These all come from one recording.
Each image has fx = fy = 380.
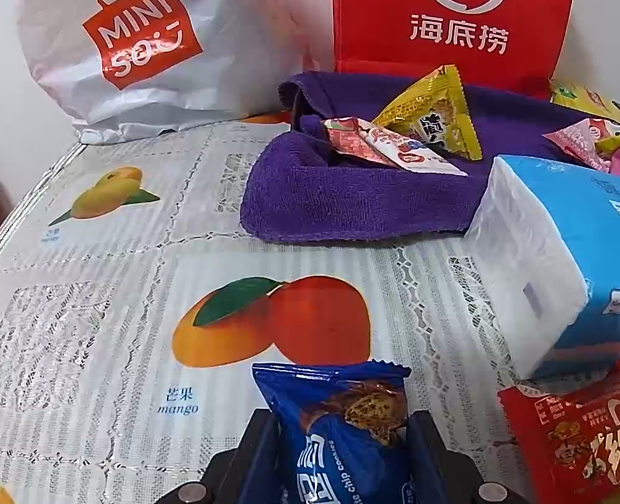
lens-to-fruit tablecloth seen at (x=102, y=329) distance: 6 in
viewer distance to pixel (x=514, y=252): 5 in
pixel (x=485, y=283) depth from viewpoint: 6 in
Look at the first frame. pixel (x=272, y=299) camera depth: 6 in
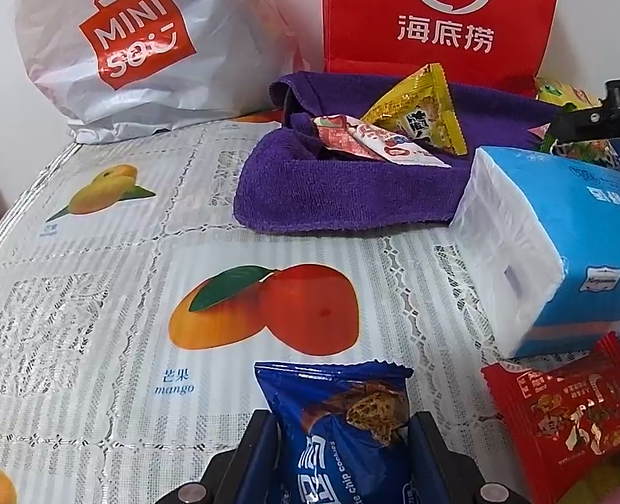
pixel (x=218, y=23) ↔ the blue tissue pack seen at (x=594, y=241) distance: 12 in
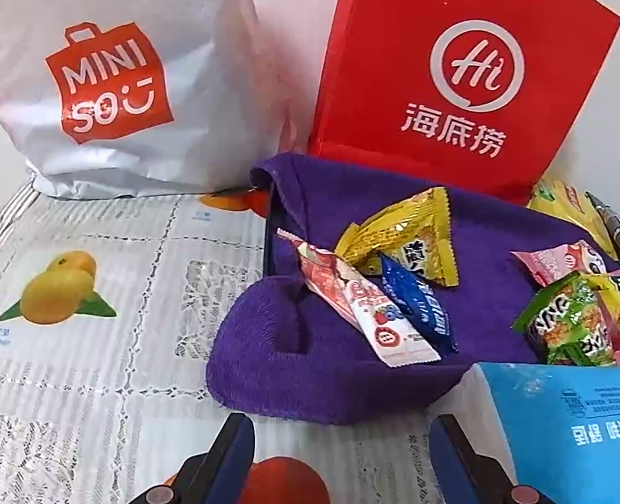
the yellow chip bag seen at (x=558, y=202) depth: 15 in
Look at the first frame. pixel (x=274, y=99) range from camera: 13 in
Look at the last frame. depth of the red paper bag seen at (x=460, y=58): 10 in
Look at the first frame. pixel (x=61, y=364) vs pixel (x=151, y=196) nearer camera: pixel (x=61, y=364)
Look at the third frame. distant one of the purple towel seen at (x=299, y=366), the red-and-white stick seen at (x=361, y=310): the red-and-white stick
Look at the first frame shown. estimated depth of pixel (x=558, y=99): 13 in
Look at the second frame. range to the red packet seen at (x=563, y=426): 4 in
